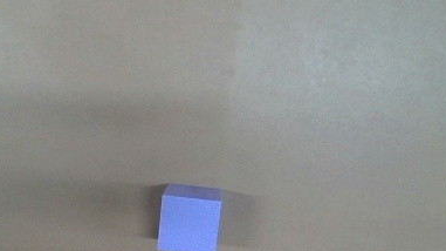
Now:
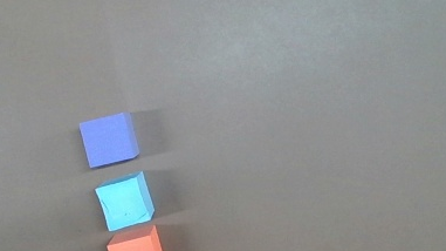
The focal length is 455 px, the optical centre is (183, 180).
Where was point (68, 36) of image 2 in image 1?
[179, 74]
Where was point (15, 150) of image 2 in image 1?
[68, 184]
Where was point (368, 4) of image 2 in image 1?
out of view
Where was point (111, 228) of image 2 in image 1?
out of view
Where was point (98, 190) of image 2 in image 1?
out of view
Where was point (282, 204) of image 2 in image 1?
out of view
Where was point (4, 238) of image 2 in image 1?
out of view
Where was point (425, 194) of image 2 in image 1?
out of view
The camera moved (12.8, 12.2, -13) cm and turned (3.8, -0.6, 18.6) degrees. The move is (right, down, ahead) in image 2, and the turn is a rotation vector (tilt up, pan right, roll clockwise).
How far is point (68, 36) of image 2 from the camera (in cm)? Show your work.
Same point in image 1: (179, 74)
Lens distortion: small
Corrected for the turn = (179, 74) rotated by (-3.8, 0.6, -18.6) degrees = (155, 111)
Disparity in x = 155 - 68 = 87 px
Pixels from centre = 155 - 183 = -28 px
Depth = (focal length * move right - pixels from centre * move ahead) / disparity = (455 * 12.8 - (-28) * (-13)) / 87 = (5824 - 364) / 87 = 5460 / 87 = 62.8 cm
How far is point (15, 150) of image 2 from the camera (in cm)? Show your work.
Same point in image 1: (68, 184)
Lens distortion: small
Corrected for the turn = (68, 184) rotated by (-3.8, 0.6, -18.6) degrees = (85, 250)
Disparity in y = 250 - 150 = 100 px
Pixels from centre = 250 - 180 = 70 px
Depth = (focal length * move down - pixels from centre * move ahead) / disparity = (455 * 12.2 - 70 * (-13)) / 100 = (5551 - (-910)) / 100 = 6461 / 100 = 64.6 cm
